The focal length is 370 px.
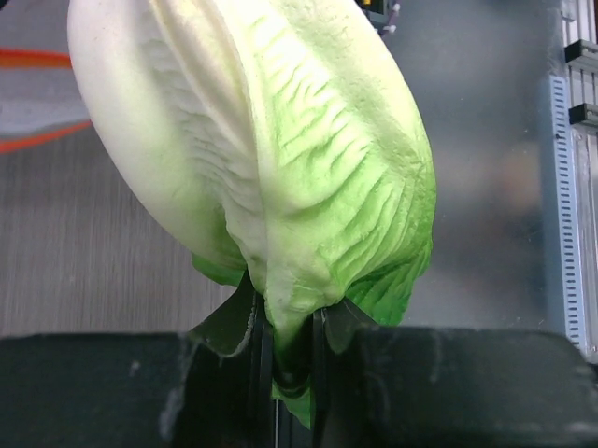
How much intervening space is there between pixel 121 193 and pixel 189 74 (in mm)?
334

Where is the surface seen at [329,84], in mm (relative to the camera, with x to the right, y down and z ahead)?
(7, -34, 88)

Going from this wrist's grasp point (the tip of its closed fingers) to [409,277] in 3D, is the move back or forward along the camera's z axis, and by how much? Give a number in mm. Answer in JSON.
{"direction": "back", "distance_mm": 24}

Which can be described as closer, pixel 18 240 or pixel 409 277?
pixel 409 277

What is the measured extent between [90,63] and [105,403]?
0.283 feet

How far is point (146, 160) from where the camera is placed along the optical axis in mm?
92

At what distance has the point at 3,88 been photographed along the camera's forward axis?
0.35 m

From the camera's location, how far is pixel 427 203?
107 millimetres

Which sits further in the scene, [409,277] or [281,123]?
[409,277]

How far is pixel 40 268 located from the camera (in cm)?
34.4

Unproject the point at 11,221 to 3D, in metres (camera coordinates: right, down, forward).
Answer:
(-0.271, -0.004, 0.341)

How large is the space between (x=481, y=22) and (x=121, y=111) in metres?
0.66

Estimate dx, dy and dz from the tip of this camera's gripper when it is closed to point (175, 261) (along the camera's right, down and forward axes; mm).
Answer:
(-128, 20, 237)

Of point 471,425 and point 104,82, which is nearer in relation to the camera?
point 471,425

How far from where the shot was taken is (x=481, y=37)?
575 mm

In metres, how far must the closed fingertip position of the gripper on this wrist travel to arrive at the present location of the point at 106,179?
0.30

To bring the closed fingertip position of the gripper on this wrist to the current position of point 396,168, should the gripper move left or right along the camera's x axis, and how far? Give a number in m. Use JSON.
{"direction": "right", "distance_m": 0.029}

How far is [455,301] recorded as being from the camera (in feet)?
1.66

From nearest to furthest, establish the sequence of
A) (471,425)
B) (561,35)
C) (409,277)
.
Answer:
(471,425), (409,277), (561,35)

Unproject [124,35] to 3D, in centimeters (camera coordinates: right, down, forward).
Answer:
(-4.1, -4.4, 8.4)

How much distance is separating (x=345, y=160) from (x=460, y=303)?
0.48 m

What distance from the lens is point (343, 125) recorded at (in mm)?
90

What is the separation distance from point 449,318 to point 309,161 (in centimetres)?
48.1

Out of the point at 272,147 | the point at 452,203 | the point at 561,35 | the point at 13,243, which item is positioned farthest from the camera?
the point at 561,35

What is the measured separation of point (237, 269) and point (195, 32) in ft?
0.22

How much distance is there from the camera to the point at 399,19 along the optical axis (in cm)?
52.5

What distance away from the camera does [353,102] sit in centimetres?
9.1
